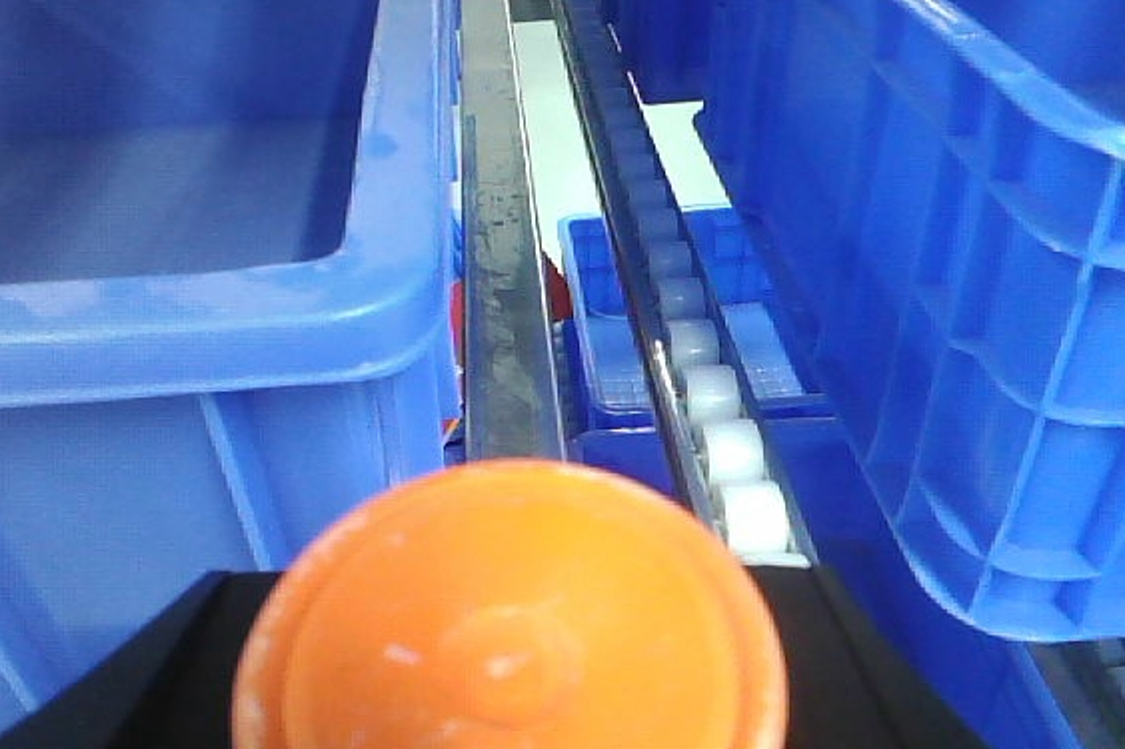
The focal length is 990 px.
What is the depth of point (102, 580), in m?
0.22
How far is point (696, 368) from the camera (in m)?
0.43
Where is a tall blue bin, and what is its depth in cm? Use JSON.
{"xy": [966, 316], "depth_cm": 28.2}
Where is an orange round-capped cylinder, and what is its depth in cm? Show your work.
Position in the image: (510, 684)
Opposite edges: (238, 667), (786, 667)
Span in the image = 786 − 238 = 548 px
Real span ≈ 4.4 cm
Depth = focal length × real span / span in the image = 990 × 4.4 / 548 = 7.9 cm
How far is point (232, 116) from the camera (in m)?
0.59
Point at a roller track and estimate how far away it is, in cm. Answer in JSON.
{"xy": [686, 358], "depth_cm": 43.7}
